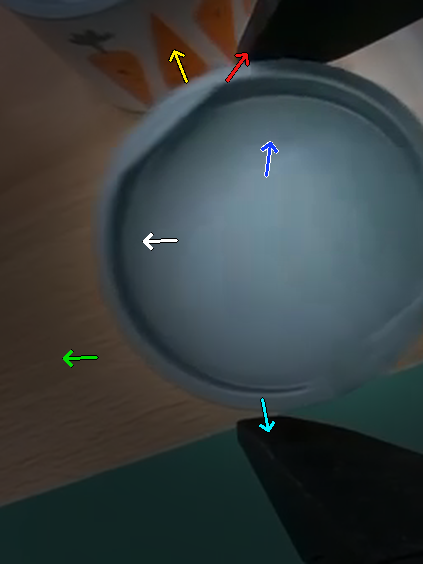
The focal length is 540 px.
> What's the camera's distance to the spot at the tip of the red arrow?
102 mm
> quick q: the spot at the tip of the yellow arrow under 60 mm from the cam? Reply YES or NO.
NO
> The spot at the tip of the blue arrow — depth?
104 mm
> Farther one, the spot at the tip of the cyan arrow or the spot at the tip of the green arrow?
the spot at the tip of the green arrow
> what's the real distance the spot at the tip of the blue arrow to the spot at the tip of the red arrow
17 mm
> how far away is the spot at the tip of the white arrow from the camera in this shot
106 mm
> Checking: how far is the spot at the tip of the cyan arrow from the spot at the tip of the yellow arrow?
93 mm
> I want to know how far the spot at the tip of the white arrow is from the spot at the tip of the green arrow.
78 mm
